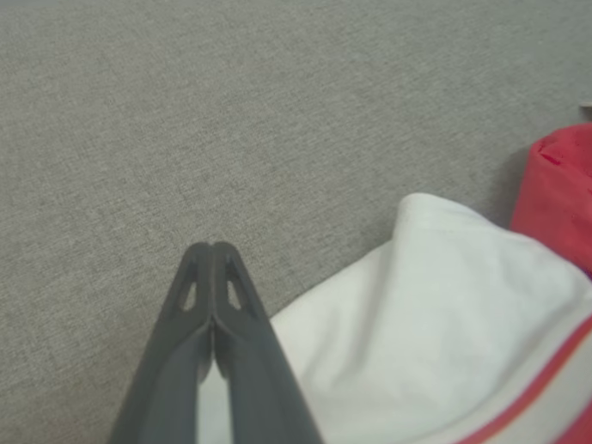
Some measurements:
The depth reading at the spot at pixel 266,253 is 16.5 centimetres.
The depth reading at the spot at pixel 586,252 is 15.5 centimetres.
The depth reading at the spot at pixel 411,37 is 24.7 centimetres.
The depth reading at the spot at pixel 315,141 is 19.5 centimetres.
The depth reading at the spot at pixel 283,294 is 16.1 centimetres.
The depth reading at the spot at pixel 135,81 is 19.1 centimetres.
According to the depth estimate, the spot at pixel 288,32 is 22.8 centimetres from the camera.
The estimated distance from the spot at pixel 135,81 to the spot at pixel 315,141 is 9.1 centimetres.
